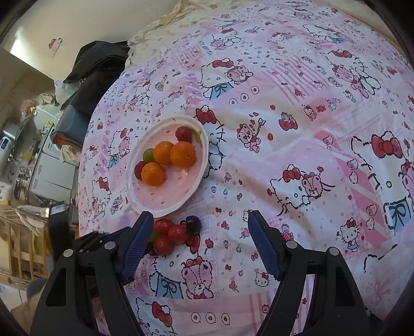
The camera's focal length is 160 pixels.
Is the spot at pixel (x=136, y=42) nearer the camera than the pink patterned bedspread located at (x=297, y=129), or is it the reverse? the pink patterned bedspread located at (x=297, y=129)
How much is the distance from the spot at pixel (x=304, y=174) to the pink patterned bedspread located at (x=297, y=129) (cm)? 7.0 centimetres
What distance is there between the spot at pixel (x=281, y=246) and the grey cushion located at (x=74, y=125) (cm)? 73.9 centimetres
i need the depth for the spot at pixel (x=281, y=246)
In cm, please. 7.2 centimetres
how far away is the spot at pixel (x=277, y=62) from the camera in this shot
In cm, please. 22.1 centimetres
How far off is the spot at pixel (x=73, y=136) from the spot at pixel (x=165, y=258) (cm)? 58.8 centimetres
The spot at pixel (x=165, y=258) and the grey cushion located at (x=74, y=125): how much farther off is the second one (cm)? 26.6 centimetres
